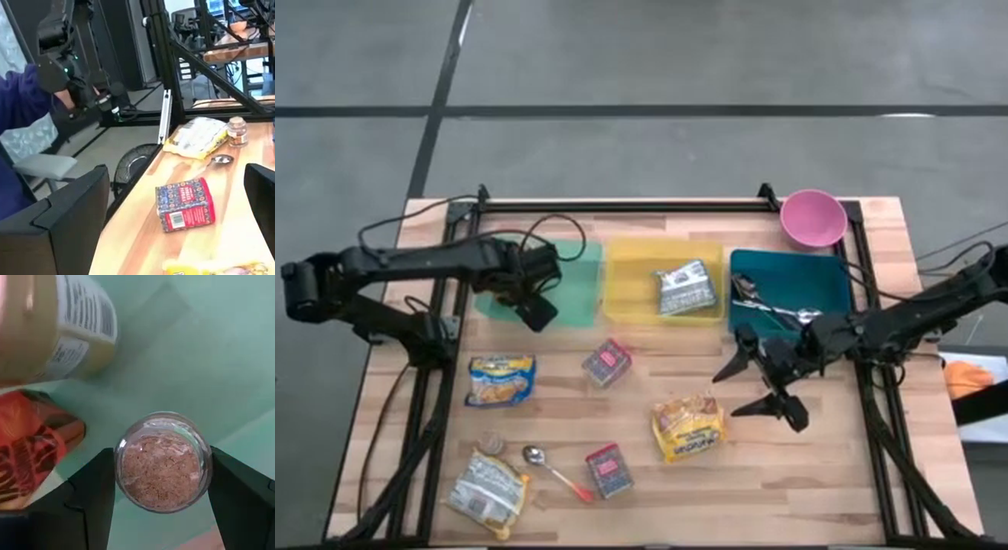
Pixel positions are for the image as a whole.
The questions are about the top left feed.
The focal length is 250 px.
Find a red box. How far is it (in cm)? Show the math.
Position in the image: (183, 206)
Edges: (156, 210), (212, 199)
Size in the image = √((212 - 156)² + (210 - 199)²) = 57 px
True size ≈ 8.0 cm
Distance = focal length × true size / size in the image = 250 × 8.0 / 57 = 35.1 cm
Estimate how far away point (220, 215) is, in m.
0.382
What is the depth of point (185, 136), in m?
0.564
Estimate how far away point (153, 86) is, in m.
4.030
